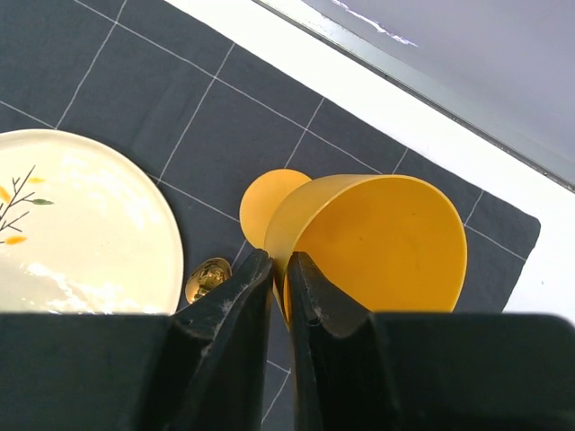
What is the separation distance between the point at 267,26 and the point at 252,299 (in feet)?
0.91

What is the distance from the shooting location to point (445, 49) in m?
0.30

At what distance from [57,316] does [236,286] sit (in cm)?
6.6

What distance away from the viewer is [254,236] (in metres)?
0.29

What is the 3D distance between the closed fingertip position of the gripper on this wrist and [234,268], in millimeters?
157

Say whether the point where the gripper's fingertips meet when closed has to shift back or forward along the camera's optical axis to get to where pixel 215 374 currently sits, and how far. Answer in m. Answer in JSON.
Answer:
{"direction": "back", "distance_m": 0.101}

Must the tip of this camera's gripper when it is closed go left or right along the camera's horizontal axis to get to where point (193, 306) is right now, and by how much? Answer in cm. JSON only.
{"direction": "left", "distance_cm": 1.9}

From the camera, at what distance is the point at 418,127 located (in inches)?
12.68

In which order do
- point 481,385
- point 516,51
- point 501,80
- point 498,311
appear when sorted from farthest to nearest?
1. point 498,311
2. point 501,80
3. point 516,51
4. point 481,385

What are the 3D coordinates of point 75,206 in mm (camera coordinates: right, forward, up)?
(-164, 274, 5)

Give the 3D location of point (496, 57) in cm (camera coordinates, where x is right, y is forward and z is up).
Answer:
(17.0, 28.0, 12.5)

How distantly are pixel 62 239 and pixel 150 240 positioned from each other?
0.07m

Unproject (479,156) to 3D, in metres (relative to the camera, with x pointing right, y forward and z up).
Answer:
(0.184, 0.332, 0.053)

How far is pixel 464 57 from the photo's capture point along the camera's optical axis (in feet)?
0.98

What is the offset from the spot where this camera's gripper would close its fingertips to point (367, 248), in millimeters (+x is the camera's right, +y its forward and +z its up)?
(45, 36, 0)

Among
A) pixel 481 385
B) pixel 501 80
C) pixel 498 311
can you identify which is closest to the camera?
pixel 481 385

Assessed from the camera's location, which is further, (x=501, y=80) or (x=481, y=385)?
(x=501, y=80)

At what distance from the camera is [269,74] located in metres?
0.30

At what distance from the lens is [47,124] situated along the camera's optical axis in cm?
27.4

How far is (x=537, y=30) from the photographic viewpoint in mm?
237

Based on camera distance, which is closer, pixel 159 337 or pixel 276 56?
pixel 159 337

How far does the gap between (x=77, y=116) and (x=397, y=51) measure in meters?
0.28

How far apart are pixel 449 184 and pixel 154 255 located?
0.879ft

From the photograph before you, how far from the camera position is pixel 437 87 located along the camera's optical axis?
0.33 m

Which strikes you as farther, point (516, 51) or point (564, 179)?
point (564, 179)

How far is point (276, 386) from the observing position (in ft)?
1.00

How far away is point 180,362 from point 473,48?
13.16 inches
